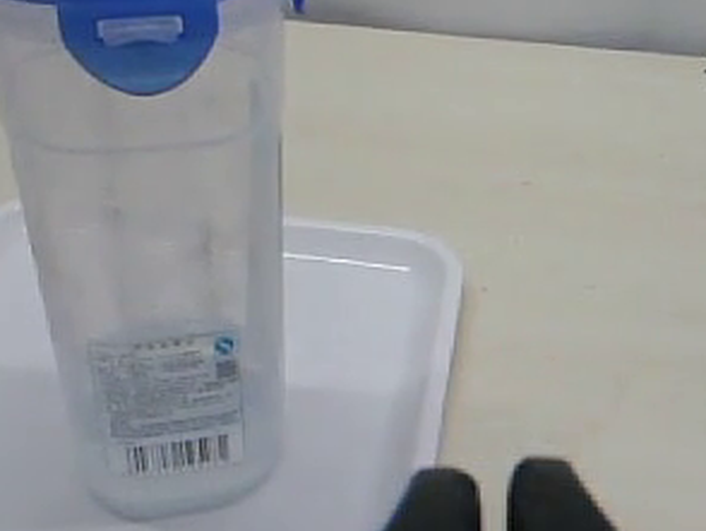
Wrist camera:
[INFO] the spot at pixel [467, 217] z distance from camera (millimeters): 515
[INFO] depth to the spot at pixel [385, 476] (millimeters): 384
[INFO] viewer distance to the spot at pixel [455, 61] (millimeters): 656
[INFO] range to the spot at pixel [668, 133] (millimeters): 588
[INFO] d(the spot at pixel [599, 323], the spot at pixel [455, 61]) (millimeters): 248
